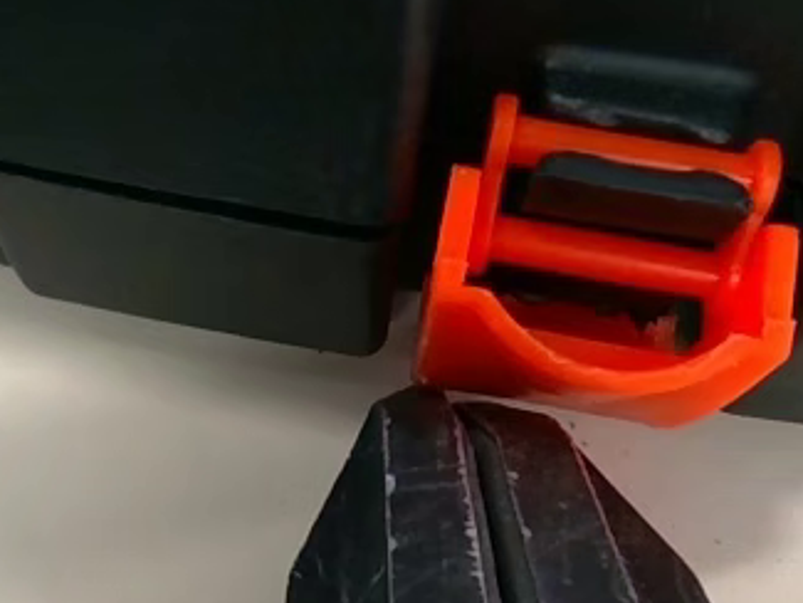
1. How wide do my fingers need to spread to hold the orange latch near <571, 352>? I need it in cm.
~2.6 cm
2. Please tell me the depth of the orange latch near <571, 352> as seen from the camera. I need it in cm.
~7.9 cm
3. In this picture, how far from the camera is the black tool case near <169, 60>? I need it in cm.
~6.7 cm
